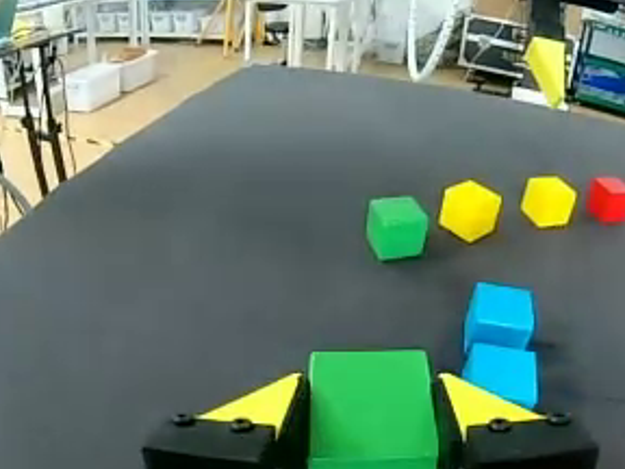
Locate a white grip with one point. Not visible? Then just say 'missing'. missing
At which pixel can you see a green cube, and how far away, in metres? Not visible? Then just say 'missing'. column 370, row 437, 0.09m
Can you tell if pixel column 189, row 9 is closer to the camera than pixel column 68, row 263? no
